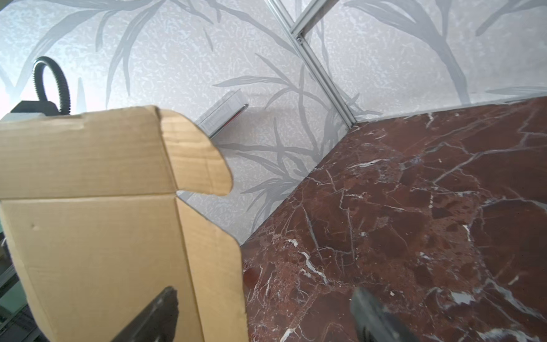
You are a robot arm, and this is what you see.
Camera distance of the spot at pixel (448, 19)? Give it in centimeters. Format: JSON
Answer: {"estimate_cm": 45.5}
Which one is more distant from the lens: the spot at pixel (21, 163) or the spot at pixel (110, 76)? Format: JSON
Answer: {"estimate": "spot at pixel (110, 76)"}
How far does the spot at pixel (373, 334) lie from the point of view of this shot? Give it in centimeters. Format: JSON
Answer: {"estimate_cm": 7.7}
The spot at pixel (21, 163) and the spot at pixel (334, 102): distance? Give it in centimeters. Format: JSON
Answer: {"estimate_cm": 87.5}
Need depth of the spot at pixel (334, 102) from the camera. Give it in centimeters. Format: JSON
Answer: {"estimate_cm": 86.6}
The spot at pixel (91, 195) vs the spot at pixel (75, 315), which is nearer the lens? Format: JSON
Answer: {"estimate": "spot at pixel (91, 195)"}
